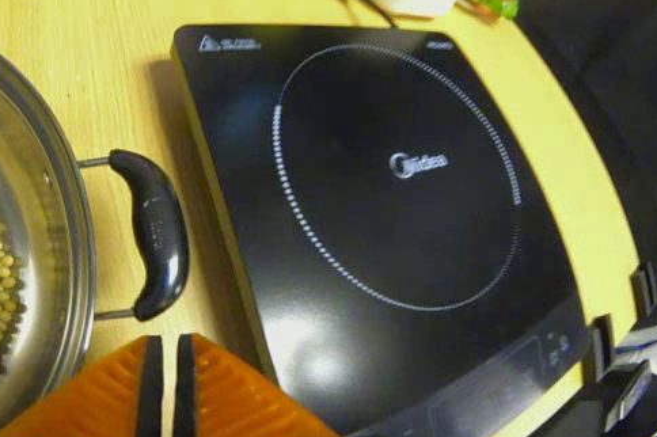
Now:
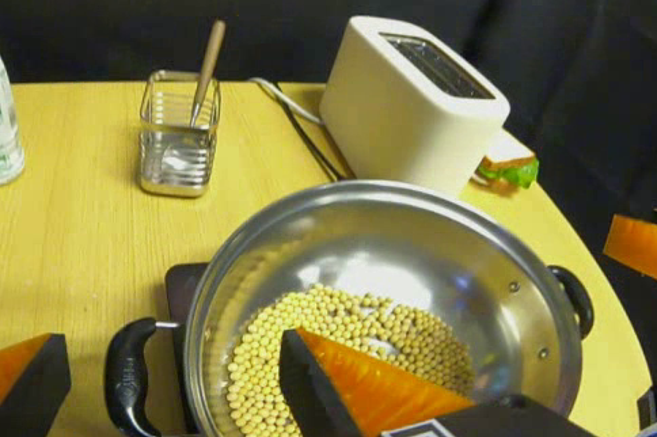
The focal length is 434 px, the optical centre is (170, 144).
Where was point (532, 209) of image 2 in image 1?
[510, 42]
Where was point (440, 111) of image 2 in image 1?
out of view
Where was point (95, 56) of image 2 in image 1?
out of view
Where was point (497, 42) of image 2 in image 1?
out of view
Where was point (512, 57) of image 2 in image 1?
out of view
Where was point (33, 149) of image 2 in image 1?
out of view
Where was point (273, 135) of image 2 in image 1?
out of view
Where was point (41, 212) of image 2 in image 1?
out of view
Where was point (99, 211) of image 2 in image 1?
out of view
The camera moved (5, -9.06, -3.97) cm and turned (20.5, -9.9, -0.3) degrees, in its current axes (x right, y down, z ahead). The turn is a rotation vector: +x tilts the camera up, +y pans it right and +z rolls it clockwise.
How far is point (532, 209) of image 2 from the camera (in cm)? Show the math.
In image 1: (510, 42)
Lens distortion: too large to triangulate
Depth by eye ≈ 40.3 cm
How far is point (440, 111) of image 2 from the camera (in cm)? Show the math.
In image 1: out of view, so can't triangulate
Depth by eye ≈ 33.0 cm
